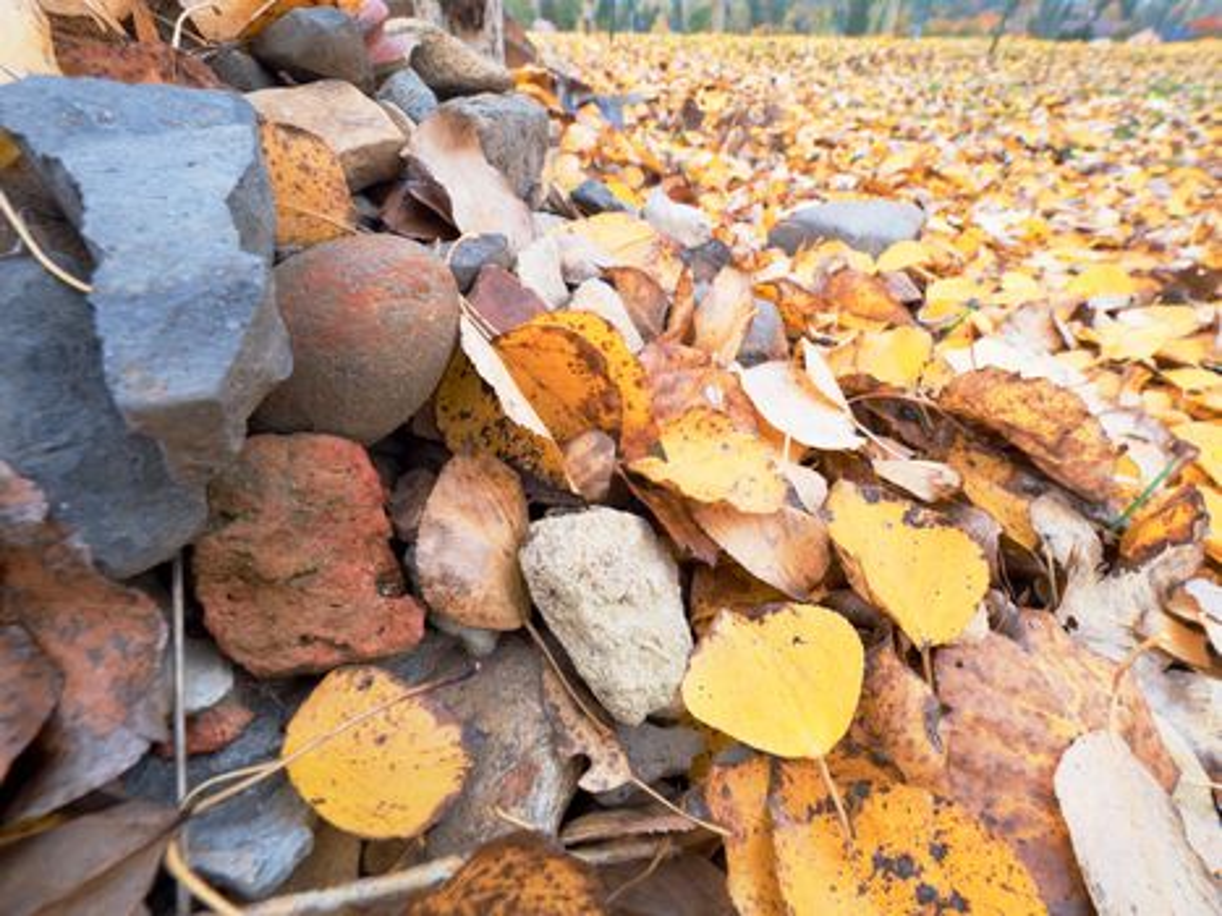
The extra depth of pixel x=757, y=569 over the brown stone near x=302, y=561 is four centimetres.
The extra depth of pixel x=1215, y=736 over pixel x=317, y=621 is seven centimetres.
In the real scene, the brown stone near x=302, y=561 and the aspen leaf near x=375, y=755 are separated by six centimetres, point to point.
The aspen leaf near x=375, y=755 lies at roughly twenty-six centimetres from the camera.
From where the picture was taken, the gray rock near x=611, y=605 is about twenty-nine centimetres away.
